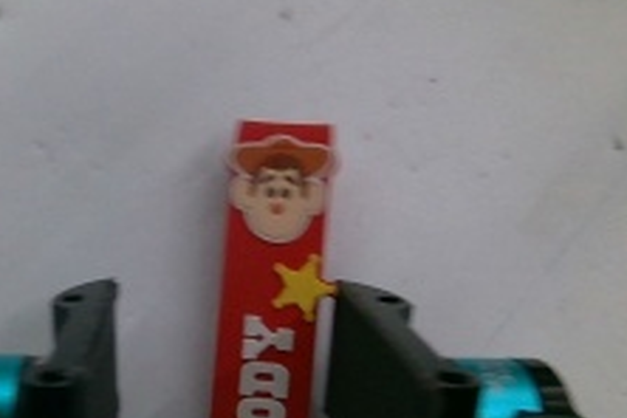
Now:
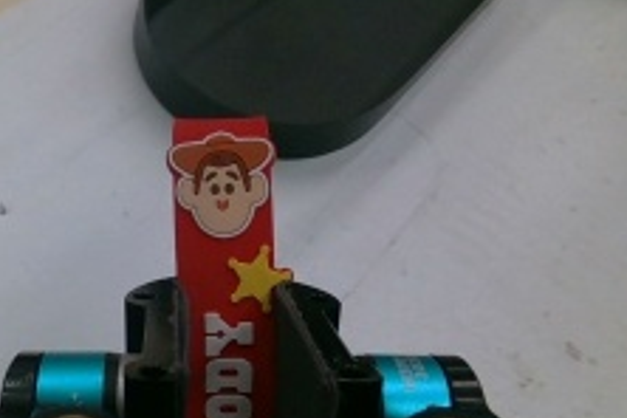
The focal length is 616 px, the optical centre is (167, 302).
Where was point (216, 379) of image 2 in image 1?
moved
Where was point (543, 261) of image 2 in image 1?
out of view
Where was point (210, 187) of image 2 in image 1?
moved
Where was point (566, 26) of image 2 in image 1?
out of view
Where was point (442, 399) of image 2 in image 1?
on the gripper
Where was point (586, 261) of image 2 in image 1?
out of view
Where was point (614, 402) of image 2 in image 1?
out of view
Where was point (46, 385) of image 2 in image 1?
on the gripper
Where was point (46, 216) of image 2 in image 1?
[102, 17]
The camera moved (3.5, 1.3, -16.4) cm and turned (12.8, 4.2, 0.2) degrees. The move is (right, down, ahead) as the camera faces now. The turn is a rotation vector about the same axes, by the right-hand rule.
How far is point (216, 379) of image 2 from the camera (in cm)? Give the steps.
In image 1: it moved, so can't triangulate
Depth by eye: about 10.5 cm
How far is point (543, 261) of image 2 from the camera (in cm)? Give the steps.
In image 1: out of view, so can't triangulate
Depth by eye: about 31.4 cm
